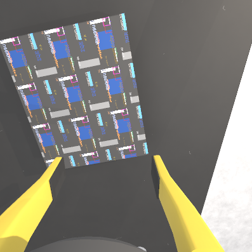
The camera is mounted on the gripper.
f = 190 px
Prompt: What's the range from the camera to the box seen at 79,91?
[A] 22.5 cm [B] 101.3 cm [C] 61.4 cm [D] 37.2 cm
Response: [A]

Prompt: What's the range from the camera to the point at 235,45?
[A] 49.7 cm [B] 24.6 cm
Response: [B]

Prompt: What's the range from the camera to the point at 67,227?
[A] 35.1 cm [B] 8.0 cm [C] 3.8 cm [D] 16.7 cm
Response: [A]

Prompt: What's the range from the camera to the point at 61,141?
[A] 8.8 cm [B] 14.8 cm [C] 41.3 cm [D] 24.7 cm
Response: [D]

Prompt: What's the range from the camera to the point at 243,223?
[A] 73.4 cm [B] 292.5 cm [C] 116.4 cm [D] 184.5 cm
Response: [C]

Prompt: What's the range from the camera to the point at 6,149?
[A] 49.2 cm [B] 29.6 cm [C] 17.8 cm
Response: [B]

